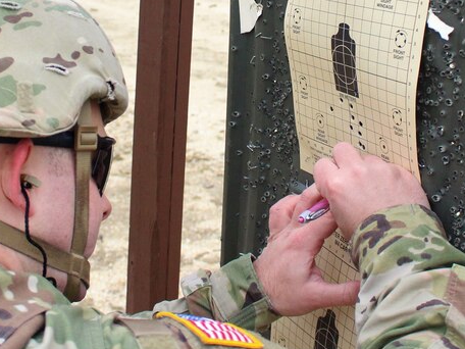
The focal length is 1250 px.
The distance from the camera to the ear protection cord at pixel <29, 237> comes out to 103.0cm.
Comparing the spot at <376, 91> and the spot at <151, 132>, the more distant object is the spot at <151, 132>.
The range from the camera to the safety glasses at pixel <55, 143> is 105.0cm.
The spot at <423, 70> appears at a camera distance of 113.2cm.
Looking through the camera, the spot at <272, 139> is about 133.3cm away.
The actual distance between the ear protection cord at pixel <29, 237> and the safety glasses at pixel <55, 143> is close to 8.1cm.
